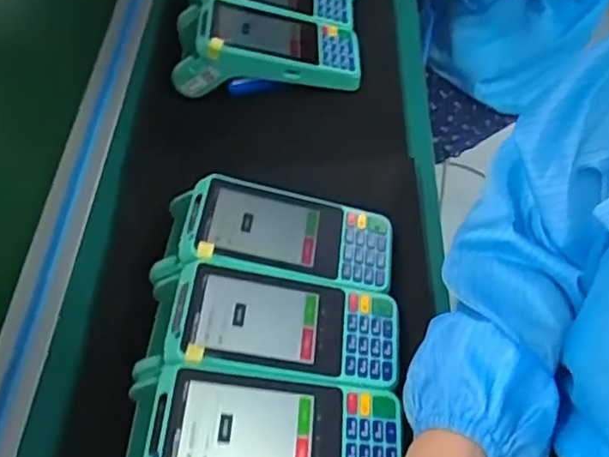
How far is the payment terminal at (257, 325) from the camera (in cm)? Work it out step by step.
Endpoints: (156, 307), (399, 338)
Real size ≈ 16.6 cm
Apparent size = √((399 − 156)² + (338 − 307)²) = 245 px
Focal length ≈ 630 px
Distance = focal length × real size ÷ apparent size = 630 × 16.6 ÷ 245 = 42.7 cm
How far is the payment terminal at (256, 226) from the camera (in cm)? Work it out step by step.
Endpoints: (170, 229), (392, 235)
Real size ≈ 16.7 cm
Apparent size = √((392 − 170)² + (235 − 229)²) = 222 px
Distance = focal length × real size ÷ apparent size = 630 × 16.7 ÷ 222 = 47.4 cm
